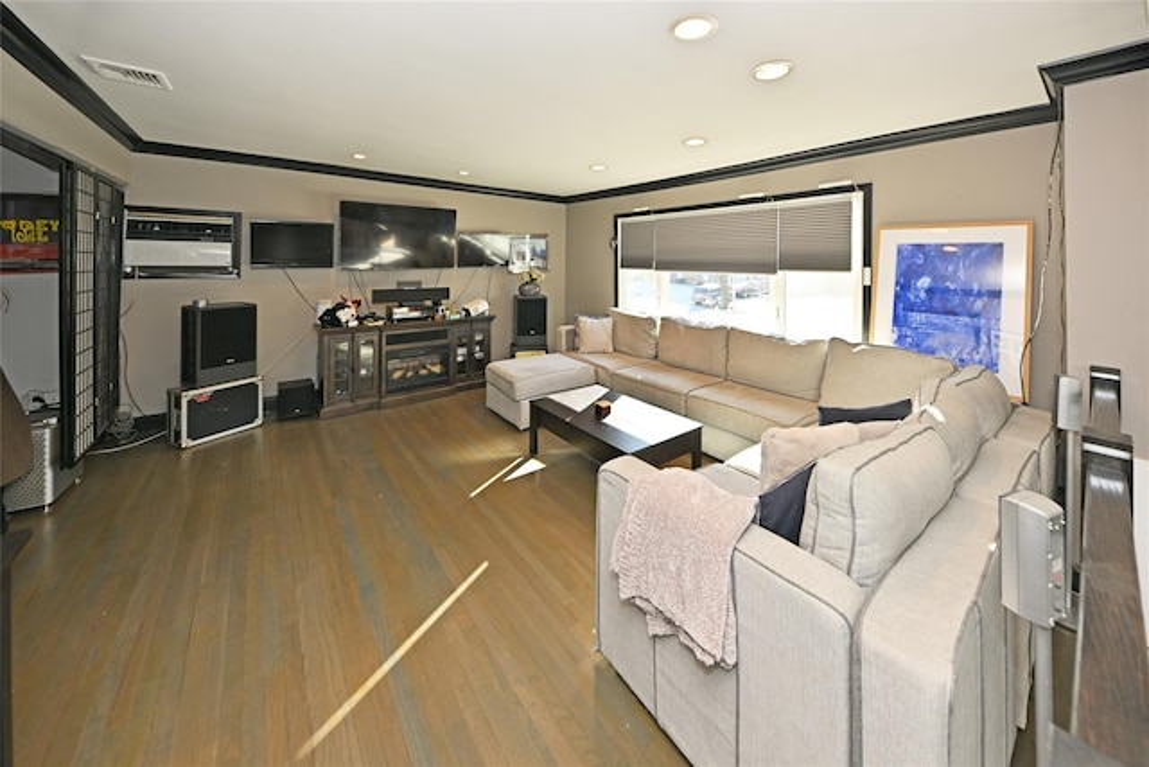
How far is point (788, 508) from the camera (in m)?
1.454
